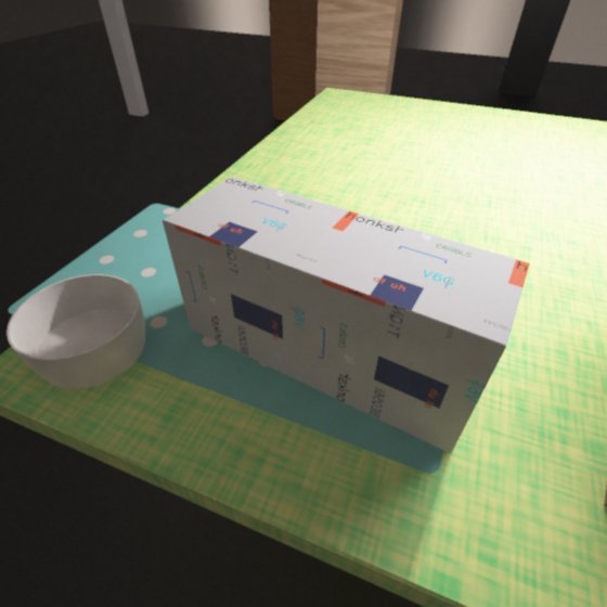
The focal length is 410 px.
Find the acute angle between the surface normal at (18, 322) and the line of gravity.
87°
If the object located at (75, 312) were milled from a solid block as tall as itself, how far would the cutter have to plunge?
1.5 inches
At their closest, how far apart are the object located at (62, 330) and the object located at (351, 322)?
1.4 inches
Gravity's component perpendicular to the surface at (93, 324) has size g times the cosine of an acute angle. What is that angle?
0°
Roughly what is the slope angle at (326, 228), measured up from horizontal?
0°
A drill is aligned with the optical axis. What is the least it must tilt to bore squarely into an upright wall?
43°
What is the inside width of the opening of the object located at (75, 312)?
3.9 inches
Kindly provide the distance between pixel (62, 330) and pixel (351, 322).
11.0 inches
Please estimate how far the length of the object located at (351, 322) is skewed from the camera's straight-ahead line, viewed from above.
60°
